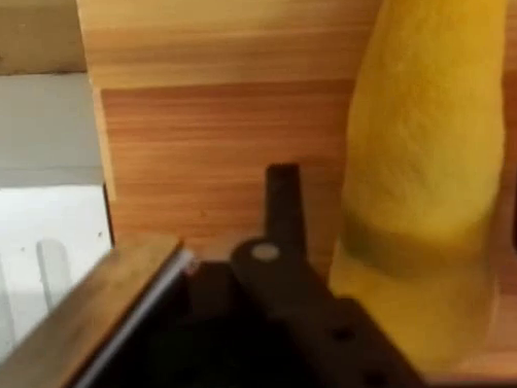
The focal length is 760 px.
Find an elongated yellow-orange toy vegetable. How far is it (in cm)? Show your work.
Position in the image: (412, 268)
Opposite edges: (348, 120), (503, 127)
Span in the image = √((503 − 348)² + (127 − 120)²) = 155 px
True span ≈ 3.3 cm
Depth = focal length × true span / span in the image = 760 × 3.3 / 155 = 16.2 cm
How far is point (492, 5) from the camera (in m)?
0.159
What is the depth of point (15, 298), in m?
0.213
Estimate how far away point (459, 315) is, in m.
0.167
